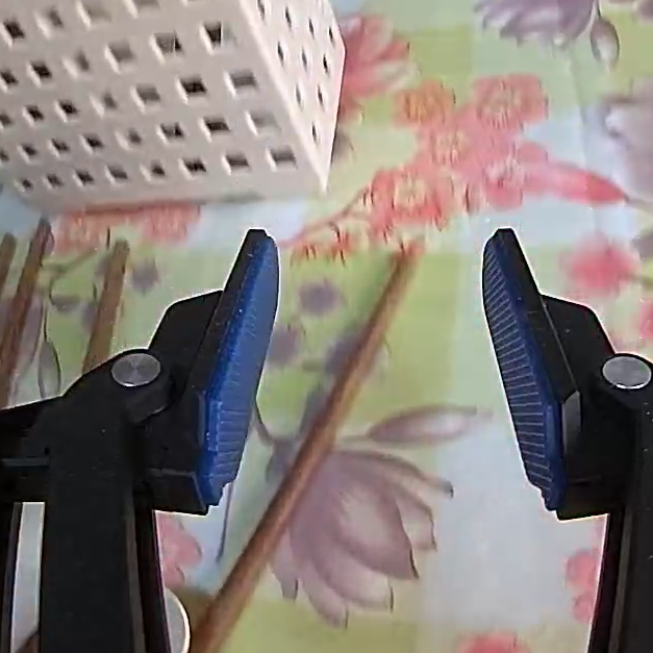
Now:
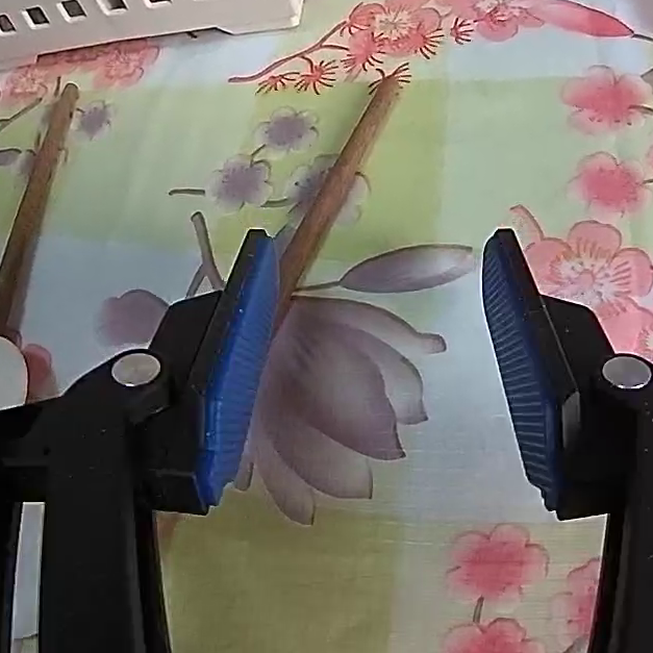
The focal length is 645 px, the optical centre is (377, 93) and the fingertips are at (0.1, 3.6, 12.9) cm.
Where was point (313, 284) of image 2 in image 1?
[344, 438]
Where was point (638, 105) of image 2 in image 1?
[627, 274]
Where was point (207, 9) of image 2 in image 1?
[241, 180]
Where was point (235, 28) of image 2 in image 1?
[268, 192]
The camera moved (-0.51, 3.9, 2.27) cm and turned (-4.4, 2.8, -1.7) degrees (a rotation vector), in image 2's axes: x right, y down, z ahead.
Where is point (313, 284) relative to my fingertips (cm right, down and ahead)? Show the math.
In image 1: (344, 438)
Lens distortion: too large to triangulate
Estimated depth ≈ 14.5 cm
Right of the camera = (x - centre x) × depth / focal length = (313 - 377) × 14.5 / 645 = -1.4 cm
Down from the camera = (y - centre y) × depth / focal length = (284 - 93) × 14.5 / 645 = 4.3 cm
Offset = (right, down, depth) - fingertips = (-1.4, 4.3, 14.5) - (0.1, 3.6, 12.9) = (-1.5, 0.7, 1.6) cm
Would closing now pinch that exact spot? maybe
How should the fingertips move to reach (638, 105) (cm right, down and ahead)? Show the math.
In image 1: (627, 274)
Lens distortion: too large to triangulate
Estimated depth ≈ 16.3 cm
Right of the camera ≈ 7.0 cm
Down from the camera ≈ 0.3 cm
Offset = (right, down, depth) - fingertips = (7.0, 0.3, 16.3) - (0.1, 3.6, 12.9) = (6.9, -3.3, 3.4) cm
Would closing now pinch that exact spot? no
